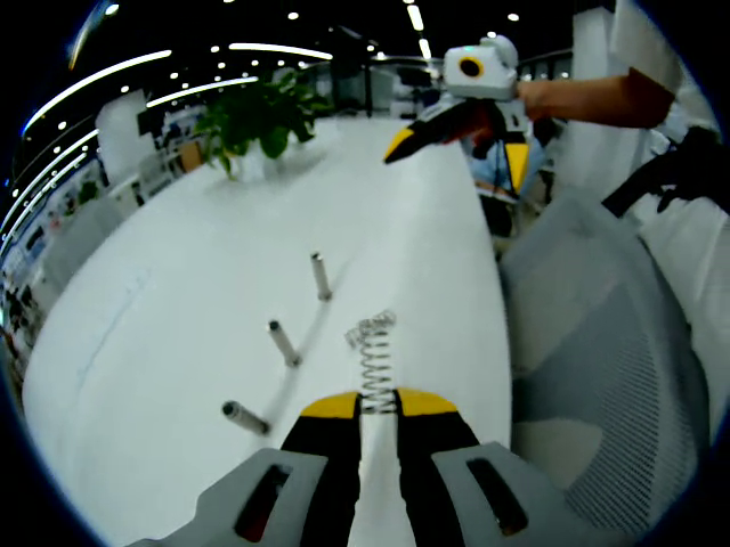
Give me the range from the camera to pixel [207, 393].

around 181 millimetres

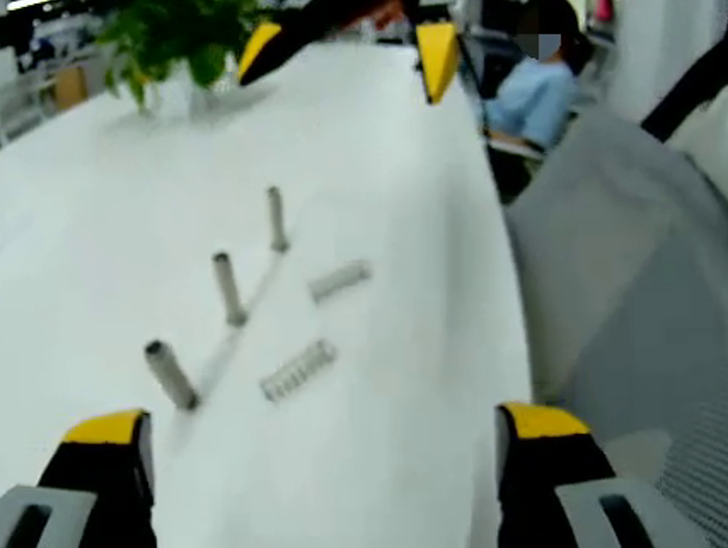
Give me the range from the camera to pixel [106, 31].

around 484 millimetres

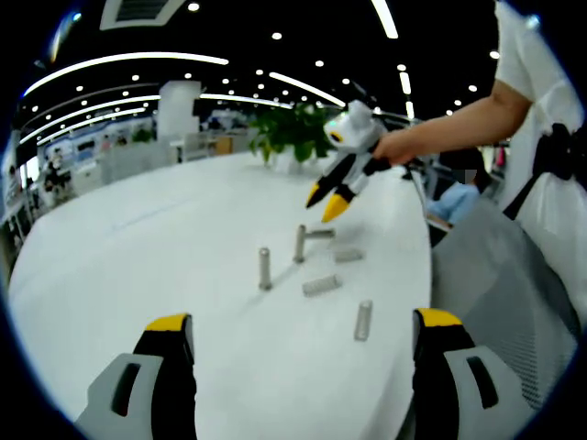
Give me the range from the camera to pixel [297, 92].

around 5210 millimetres

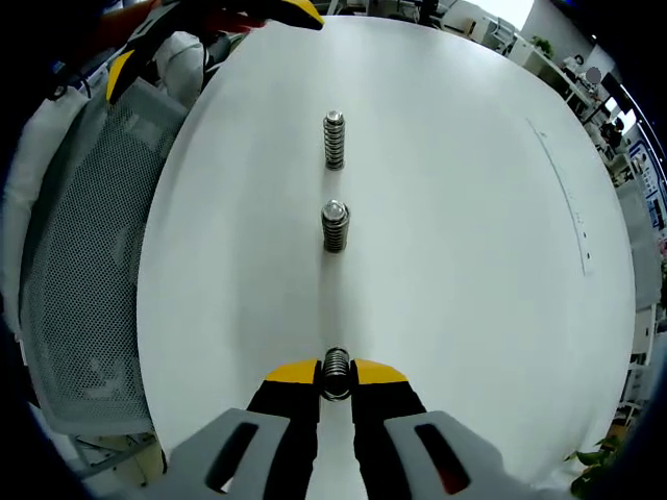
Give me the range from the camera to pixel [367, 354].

around 150 millimetres

